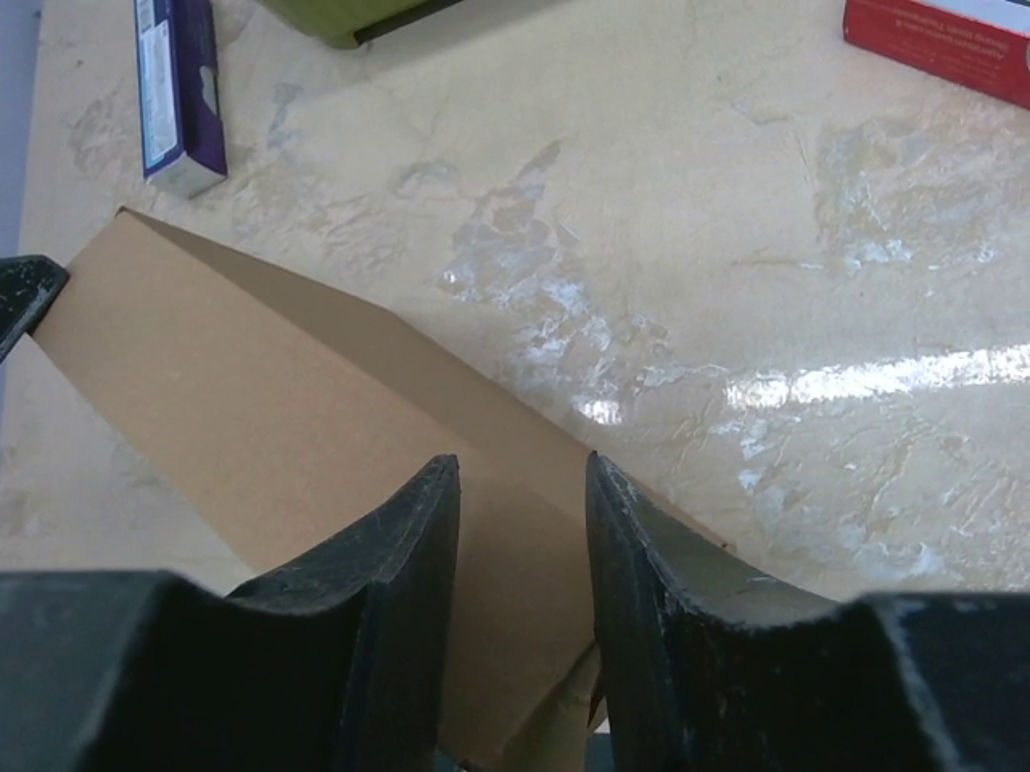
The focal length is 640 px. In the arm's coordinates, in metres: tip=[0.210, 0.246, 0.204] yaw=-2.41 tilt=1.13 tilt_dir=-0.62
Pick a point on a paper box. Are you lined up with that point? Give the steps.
Paper box: at (284, 401)
Where the gripper would land if it went straight down: (687, 503)
Error right in the picture ≈ -0.089 m
Error up in the picture ≈ 0.026 m
Picture right, in the arm's axes = (cos(yaw), sin(yaw)) = (cos(-2.41), sin(-2.41)) = (-0.744, -0.668)
Picture up, in the arm's axes = (-sin(yaw), cos(yaw)) = (0.668, -0.744)
Move = error right × picture right + error up × picture up = -0.089 × (-0.744, -0.668) + 0.026 × (0.668, -0.744) = (0.084, 0.040) m
Target = tip + move = (0.210, 0.246) + (0.084, 0.040) = (0.294, 0.286) m
Distance to move = √(0.084² + 0.040²) = 0.093 m
Lined up (within 0.02 m)? 0.093 ≥ 0.02, so no
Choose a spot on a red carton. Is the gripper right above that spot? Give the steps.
Red carton: at (971, 44)
Where the gripper would land if it went straight down: (687, 503)
Error right in the picture ≈ 0.142 m
Error up in the picture ≈ 0.198 m
Picture right, in the arm's axes = (cos(yaw), sin(yaw)) = (cos(-2.41), sin(-2.41)) = (-0.744, -0.668)
Picture up, in the arm's axes = (-sin(yaw), cos(yaw)) = (0.668, -0.744)
Move = error right × picture right + error up × picture up = 0.142 × (-0.744, -0.668) + 0.198 × (0.668, -0.744) = (0.027, -0.242) m
Target = tip + move = (0.210, 0.246) + (0.027, -0.242) = (0.237, 0.004) m
Distance to move = √(0.027² + (-0.242)²) = 0.244 m
Lined up (within 0.02 m)? 0.244 ≥ 0.02, so no
